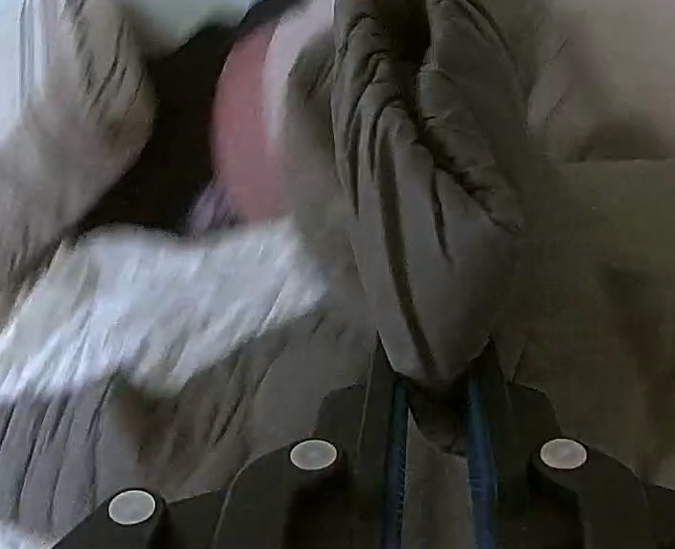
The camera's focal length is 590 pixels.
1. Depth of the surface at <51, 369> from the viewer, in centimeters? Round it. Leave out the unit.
67
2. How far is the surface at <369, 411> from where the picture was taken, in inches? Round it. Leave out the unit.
4
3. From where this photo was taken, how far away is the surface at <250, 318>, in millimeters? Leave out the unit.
595
